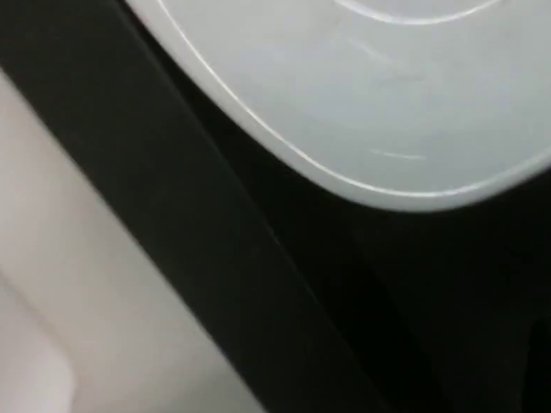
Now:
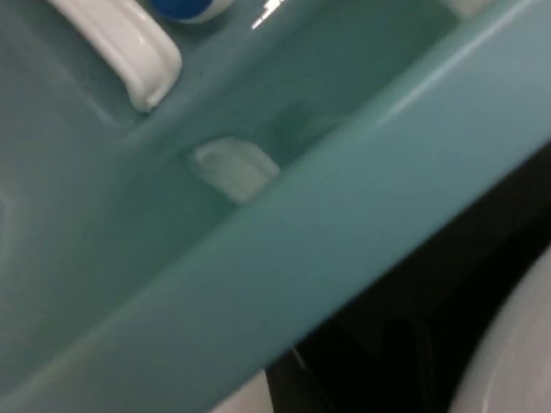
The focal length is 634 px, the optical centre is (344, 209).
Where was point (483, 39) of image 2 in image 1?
moved
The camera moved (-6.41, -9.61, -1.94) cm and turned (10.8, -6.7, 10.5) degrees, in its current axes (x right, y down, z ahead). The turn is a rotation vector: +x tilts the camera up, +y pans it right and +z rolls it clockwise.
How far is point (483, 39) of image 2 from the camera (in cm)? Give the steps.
Same point in image 1: it moved, so can't triangulate
Depth by eye ~ 5.8 cm
